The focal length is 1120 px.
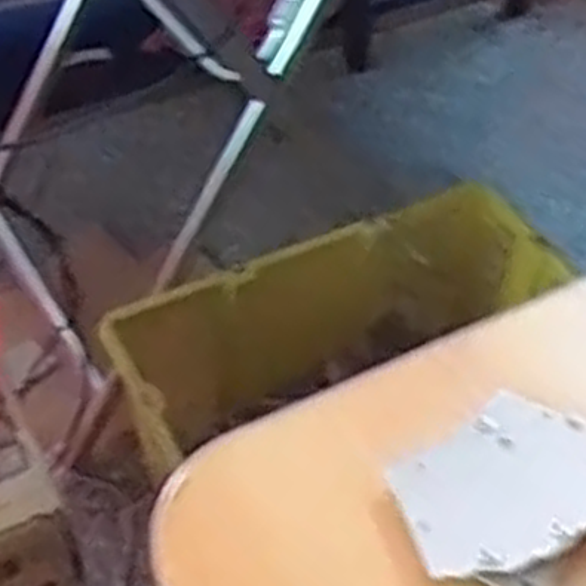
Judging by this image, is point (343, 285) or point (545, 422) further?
point (343, 285)

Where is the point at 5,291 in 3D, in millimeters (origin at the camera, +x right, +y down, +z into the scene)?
(-365, -3, 1432)

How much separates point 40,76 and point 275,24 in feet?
1.374

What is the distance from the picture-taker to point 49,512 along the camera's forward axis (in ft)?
2.374

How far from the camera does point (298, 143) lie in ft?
5.745

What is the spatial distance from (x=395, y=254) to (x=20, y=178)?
55.4 cm

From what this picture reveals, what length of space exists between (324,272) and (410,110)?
696mm

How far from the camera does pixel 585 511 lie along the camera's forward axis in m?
0.429

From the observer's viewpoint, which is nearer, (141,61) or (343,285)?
(343,285)

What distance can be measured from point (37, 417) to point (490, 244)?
56.3 cm

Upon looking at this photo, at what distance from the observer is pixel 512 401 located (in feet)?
1.546

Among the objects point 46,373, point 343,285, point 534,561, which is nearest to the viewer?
point 534,561

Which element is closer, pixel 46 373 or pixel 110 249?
pixel 46 373

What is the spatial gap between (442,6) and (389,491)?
1528 millimetres

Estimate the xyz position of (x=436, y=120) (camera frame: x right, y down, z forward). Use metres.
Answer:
(0.238, -0.284, 1.825)

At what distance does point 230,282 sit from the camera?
1154 millimetres

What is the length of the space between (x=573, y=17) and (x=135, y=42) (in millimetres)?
798

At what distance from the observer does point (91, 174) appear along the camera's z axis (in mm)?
1520

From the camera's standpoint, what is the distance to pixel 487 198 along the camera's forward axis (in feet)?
4.000

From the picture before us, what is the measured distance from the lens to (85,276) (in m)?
1.502

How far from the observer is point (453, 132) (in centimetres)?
181.8

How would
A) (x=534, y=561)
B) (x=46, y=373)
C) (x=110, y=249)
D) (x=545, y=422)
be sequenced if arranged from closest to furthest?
(x=534, y=561) → (x=545, y=422) → (x=46, y=373) → (x=110, y=249)

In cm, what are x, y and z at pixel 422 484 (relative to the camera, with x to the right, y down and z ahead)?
(5.0, 7.3, 43.9)
